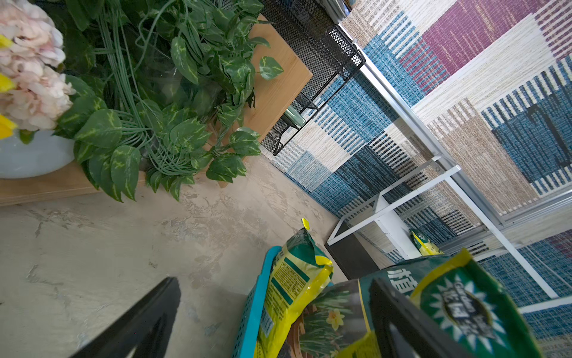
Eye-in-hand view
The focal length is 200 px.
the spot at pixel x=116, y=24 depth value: 16.4cm
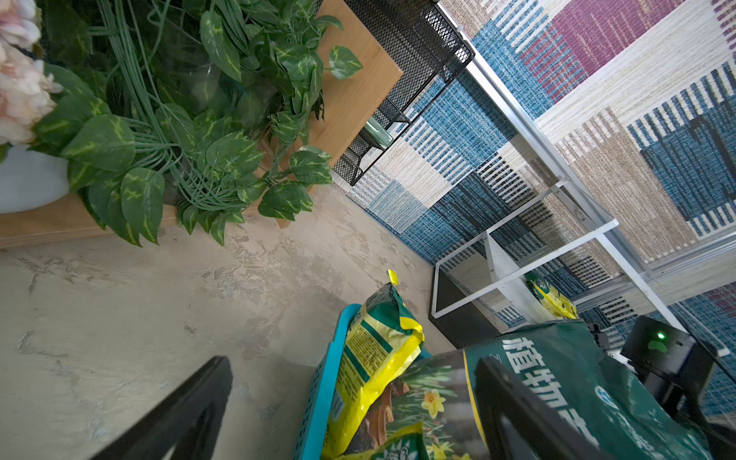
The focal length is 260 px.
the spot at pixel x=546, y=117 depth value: 54.7cm
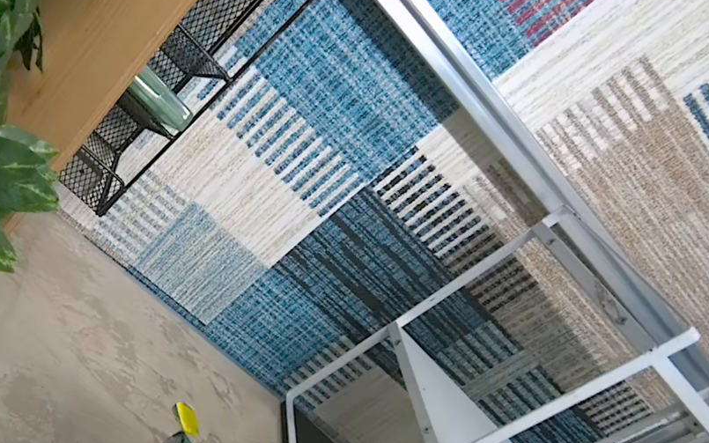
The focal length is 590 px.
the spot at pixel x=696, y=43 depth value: 70.4cm
